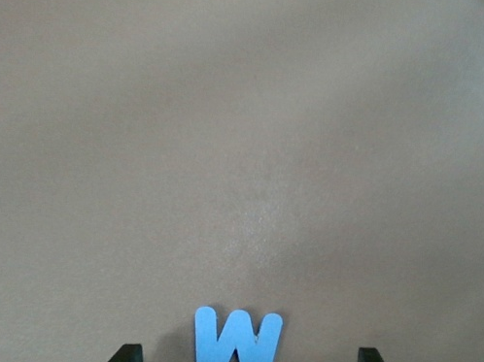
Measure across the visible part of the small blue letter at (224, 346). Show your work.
True span ≈ 3.5 cm
Edges: (194, 344), (275, 352)
Span in the image = √((275 - 194)² + (352 - 344)²) = 81 px
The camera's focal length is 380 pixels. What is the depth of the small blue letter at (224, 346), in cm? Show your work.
Depth = focal length · true span / span in the image = 380 · 3.5 / 81 = 16.4 cm
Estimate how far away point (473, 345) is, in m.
0.186
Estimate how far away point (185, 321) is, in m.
0.167
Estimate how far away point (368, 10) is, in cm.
23.7
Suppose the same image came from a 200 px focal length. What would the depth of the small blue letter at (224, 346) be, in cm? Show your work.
Depth = focal length · true span / span in the image = 200 · 3.5 / 81 = 8.6 cm
